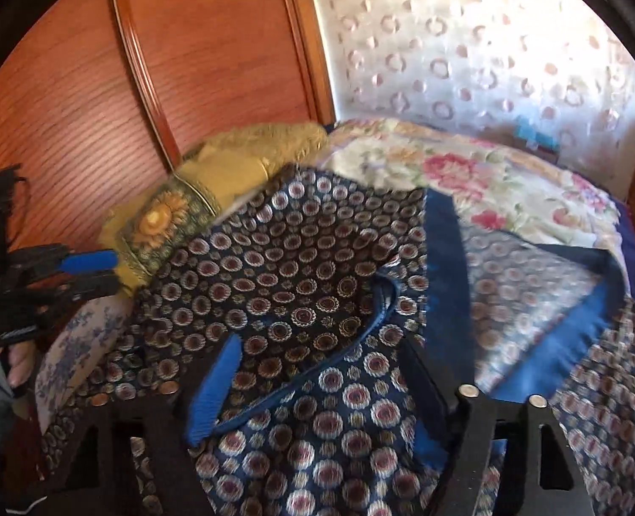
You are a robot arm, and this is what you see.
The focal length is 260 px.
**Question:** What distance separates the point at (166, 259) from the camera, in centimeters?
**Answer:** 20.0cm.

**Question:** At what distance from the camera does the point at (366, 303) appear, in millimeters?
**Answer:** 174mm.

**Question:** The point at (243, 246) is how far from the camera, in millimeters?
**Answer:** 212mm.

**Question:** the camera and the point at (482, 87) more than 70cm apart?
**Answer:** Yes.

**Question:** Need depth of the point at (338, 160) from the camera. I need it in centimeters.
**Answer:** 87.2cm.

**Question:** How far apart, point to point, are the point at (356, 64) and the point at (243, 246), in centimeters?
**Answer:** 199.4cm.

